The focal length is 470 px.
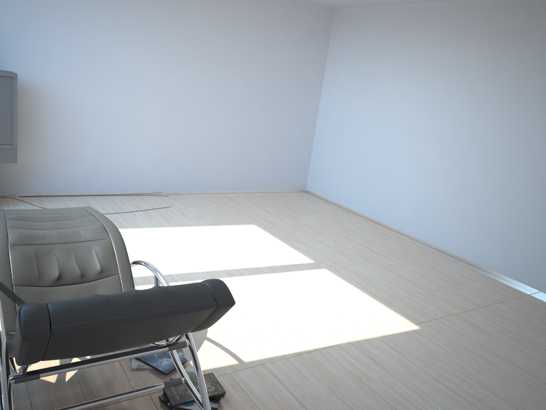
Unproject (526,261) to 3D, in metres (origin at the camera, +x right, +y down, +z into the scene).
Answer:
(2.68, 0.60, 4.99)

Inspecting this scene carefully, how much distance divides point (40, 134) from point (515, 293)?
5.54 m

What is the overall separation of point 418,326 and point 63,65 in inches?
187

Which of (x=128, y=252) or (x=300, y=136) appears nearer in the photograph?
(x=128, y=252)

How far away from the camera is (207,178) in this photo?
22.8 feet

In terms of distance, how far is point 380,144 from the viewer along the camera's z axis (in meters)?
6.63

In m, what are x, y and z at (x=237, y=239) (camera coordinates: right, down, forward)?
(-0.39, 0.38, 5.25)

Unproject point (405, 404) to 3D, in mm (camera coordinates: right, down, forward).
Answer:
(791, 1193, 2824)

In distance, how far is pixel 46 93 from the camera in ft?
17.9

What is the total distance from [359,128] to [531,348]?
4.01 m

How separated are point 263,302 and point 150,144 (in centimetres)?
333

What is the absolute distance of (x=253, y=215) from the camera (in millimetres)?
6247

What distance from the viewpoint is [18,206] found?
5.28m

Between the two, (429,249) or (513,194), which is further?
(429,249)

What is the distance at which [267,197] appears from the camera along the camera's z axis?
24.0 feet

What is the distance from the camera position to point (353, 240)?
19.0ft

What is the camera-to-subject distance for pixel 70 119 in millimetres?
5693

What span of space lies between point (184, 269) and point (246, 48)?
372 cm

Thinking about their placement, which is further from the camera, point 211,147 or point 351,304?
point 211,147

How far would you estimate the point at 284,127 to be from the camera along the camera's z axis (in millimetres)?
7439

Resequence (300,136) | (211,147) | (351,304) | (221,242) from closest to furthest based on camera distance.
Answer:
(351,304) → (221,242) → (211,147) → (300,136)

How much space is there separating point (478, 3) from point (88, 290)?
16.8 feet

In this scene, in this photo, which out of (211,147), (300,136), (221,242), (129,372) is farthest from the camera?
(300,136)
